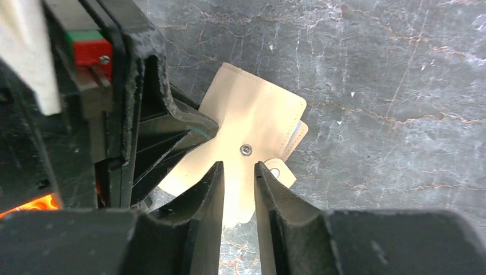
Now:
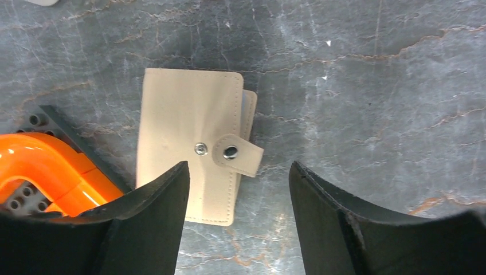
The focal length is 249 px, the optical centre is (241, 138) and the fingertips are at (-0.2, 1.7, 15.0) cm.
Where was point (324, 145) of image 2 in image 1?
[319, 180]
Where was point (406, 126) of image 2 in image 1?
[391, 183]
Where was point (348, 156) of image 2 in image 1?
[336, 195]
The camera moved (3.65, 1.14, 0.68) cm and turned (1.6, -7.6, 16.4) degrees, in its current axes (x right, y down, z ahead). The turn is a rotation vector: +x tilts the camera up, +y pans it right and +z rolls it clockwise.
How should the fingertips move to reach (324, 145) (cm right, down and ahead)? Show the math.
In image 1: (319, 180)
Lens distortion: small
Without the rotation = (319, 180) rotated by (-1.6, 7.6, -16.4) degrees = (368, 160)
Disparity in x = 368 - 324 = 44 px
Pixels from centre = 368 - 241 = 127 px
Depth = (focal length * move right - pixels from centre * move ahead) / disparity = (249 * 3.65 - 127 * 0.68) / 44 = (908.85 - 86.36) / 44 = 822.49 / 44 = 18.7 cm
Right of the camera = (x - centre x) * depth / focal length = (324 - 241) * 18.7 / 249 = 6.2 cm
Down from the camera = (y - centre y) * depth / focal length = (145 - 138) * 18.7 / 249 = 0.5 cm
From the fingertips = (right, down, depth) - fingertips = (6.2, 0.5, 18.7) - (-0.2, 1.7, 15.0) = (6.4, -1.2, 3.7) cm
Is that point where the fingertips would close? no
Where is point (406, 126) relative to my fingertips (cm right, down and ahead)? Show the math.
In image 1: (391, 183)
Lens distortion: small
Without the rotation = (391, 183) rotated by (-1.6, 7.6, -16.4) degrees = (449, 141)
Disparity in x = 449 - 406 = 43 px
Pixels from centre = 449 - 241 = 208 px
Depth = (focal length * move right - pixels from centre * move ahead) / disparity = (249 * 3.65 - 208 * 0.68) / 43 = (908.85 - 141.44) / 43 = 767.41 / 43 = 17.8 cm
Right of the camera = (x - centre x) * depth / focal length = (406 - 241) * 17.8 / 249 = 11.8 cm
Down from the camera = (y - centre y) * depth / focal length = (126 - 138) * 17.8 / 249 = -0.9 cm
From the fingertips = (right, down, depth) - fingertips = (11.8, -0.9, 17.8) - (-0.2, 1.7, 15.0) = (12.0, -2.6, 2.8) cm
Is that point where the fingertips would close? no
